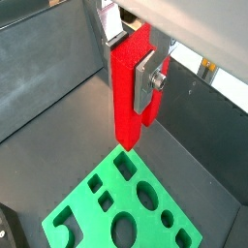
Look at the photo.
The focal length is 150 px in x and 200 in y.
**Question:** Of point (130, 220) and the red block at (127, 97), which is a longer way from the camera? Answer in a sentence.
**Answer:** Between point (130, 220) and the red block at (127, 97), the more distant from the lens is point (130, 220).

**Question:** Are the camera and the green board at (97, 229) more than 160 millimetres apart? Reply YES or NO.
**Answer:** YES

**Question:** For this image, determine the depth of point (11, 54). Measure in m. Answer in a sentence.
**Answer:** Relative to the camera, point (11, 54) sits at a depth of 0.441 metres.

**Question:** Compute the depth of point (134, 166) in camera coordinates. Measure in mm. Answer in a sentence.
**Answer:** The estimated depth of point (134, 166) from the camera is 364 millimetres.

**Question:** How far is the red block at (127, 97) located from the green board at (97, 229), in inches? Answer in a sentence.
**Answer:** The real-world distance between the red block at (127, 97) and the green board at (97, 229) is approximately 9.7 inches.

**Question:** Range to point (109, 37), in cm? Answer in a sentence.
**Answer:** Looking through the camera, point (109, 37) is about 12.4 centimetres away.

